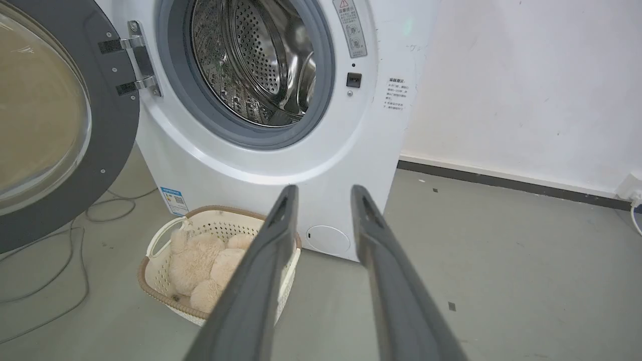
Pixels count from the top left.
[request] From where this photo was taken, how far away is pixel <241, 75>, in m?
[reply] 0.744 m.
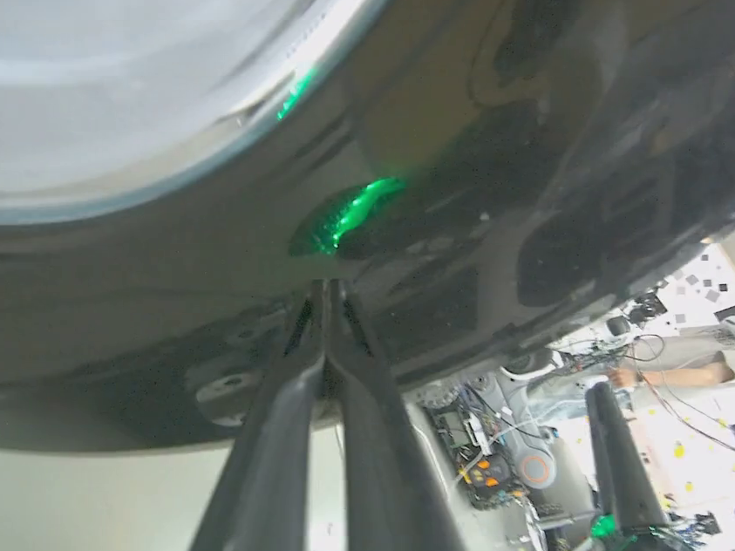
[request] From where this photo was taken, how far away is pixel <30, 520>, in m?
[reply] 0.420 m.
